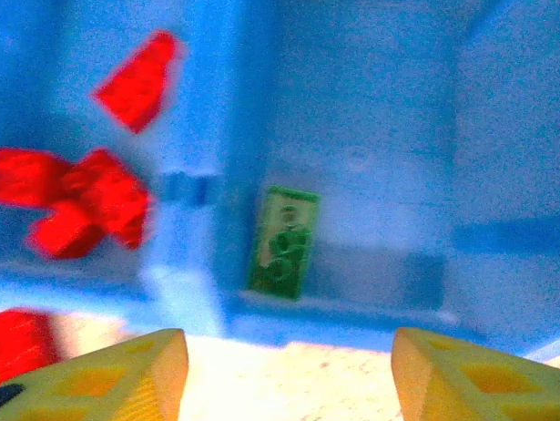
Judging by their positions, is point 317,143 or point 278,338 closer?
point 278,338

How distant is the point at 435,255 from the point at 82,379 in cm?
20.8

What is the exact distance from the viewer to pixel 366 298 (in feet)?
0.74

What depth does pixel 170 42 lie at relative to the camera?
0.23 metres

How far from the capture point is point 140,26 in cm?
25.1

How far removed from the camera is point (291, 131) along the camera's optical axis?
0.782 feet

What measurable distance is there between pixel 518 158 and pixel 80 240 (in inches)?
9.58

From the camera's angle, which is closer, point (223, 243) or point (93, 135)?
point (223, 243)

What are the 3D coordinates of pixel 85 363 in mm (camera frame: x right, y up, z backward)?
(-39, -31, -71)

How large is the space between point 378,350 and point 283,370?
0.08 meters

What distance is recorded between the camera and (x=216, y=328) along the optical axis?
162 mm

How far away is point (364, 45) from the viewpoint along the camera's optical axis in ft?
0.80

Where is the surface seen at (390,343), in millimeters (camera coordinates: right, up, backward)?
(54, -66, -174)

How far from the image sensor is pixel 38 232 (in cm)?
20.5

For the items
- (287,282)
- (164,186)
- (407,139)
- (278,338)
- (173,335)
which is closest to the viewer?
(173,335)

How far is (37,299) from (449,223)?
240mm

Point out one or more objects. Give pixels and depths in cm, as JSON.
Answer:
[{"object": "green lego", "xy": [283, 242], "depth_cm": 21.2}]

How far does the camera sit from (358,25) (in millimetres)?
244
